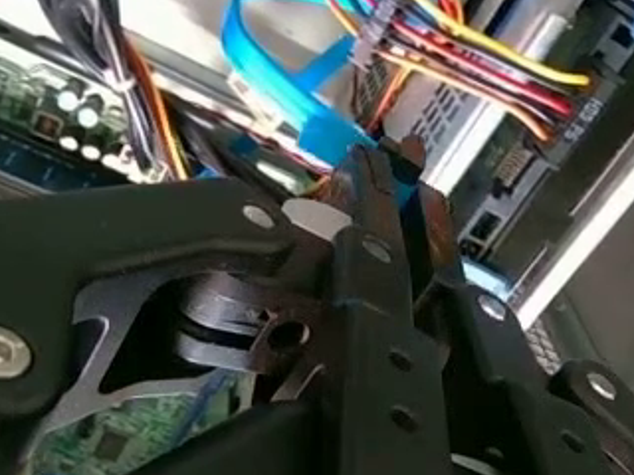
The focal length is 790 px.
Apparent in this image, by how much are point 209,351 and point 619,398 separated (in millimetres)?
62

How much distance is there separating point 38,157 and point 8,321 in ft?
0.84

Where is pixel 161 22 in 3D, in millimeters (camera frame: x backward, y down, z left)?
(-320, -87, 63)

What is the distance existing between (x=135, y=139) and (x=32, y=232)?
0.616ft

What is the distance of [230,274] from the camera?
11.4cm

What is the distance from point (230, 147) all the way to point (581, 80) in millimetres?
144

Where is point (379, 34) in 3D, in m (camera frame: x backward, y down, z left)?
(-0.171, -0.044, -0.014)

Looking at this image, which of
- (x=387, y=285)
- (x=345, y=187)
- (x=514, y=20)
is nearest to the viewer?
(x=387, y=285)

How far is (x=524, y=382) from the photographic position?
0.366 ft

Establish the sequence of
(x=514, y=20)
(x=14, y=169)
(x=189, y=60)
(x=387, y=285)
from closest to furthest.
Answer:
(x=387, y=285) < (x=514, y=20) < (x=14, y=169) < (x=189, y=60)

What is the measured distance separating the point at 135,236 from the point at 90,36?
0.559 feet

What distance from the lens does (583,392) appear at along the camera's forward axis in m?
0.12

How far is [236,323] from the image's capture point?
114 mm

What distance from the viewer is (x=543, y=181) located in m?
0.19

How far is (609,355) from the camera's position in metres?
0.27

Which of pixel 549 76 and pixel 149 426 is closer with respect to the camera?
pixel 549 76

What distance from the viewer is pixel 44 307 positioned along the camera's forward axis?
80 mm

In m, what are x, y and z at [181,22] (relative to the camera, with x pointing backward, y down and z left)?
(-0.321, -0.087, 0.055)

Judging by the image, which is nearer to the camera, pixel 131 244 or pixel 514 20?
pixel 131 244

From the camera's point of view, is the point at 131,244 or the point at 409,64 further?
the point at 409,64

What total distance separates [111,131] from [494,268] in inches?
7.15

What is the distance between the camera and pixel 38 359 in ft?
0.24

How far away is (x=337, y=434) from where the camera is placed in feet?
0.26
